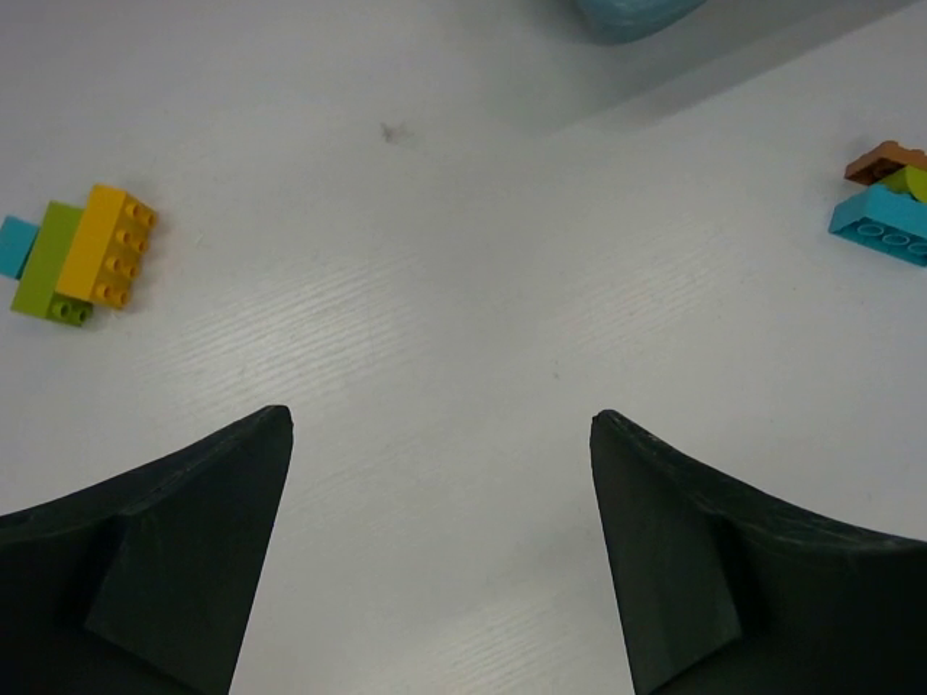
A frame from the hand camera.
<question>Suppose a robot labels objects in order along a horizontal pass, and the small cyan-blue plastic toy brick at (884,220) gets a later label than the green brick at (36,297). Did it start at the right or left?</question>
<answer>Left</answer>
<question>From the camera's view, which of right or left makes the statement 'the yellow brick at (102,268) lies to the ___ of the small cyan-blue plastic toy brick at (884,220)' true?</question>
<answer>Left</answer>
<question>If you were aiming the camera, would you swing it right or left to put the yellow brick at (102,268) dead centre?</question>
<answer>Left</answer>
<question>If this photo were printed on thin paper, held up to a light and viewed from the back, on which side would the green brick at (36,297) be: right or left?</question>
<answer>Right</answer>
